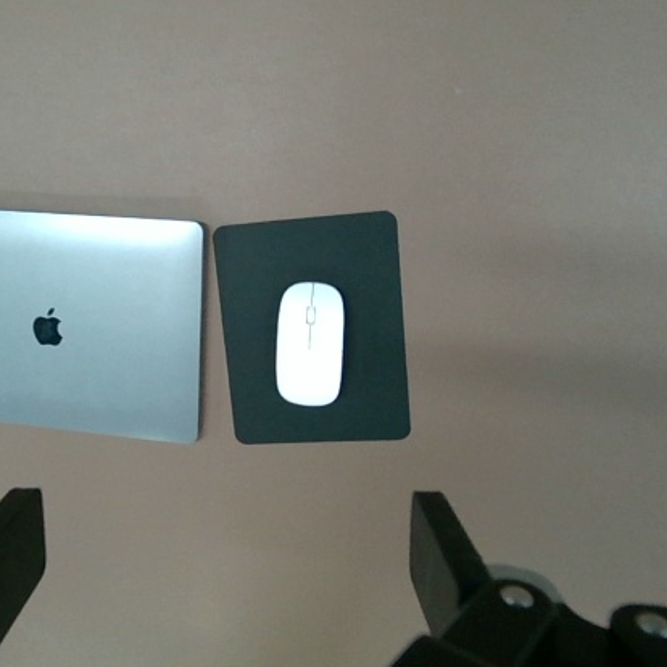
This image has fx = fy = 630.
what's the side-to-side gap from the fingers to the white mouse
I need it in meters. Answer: 0.048 m right
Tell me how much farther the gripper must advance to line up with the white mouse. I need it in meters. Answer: about 0.385 m
